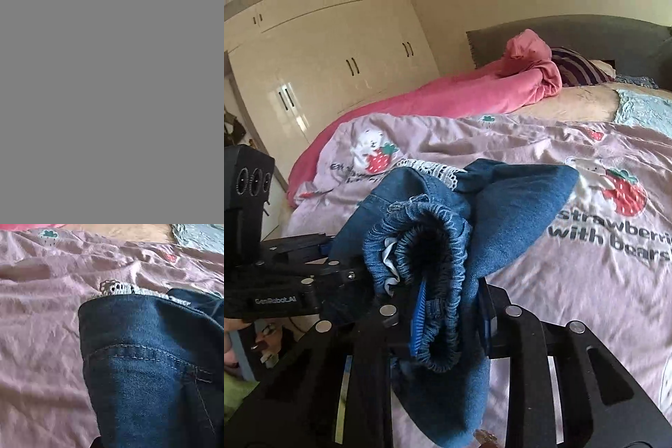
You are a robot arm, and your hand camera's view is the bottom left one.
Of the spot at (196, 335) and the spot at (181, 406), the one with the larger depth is the spot at (196, 335).
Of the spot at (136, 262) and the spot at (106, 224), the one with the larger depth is the spot at (106, 224).
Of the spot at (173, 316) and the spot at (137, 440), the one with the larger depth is the spot at (173, 316).
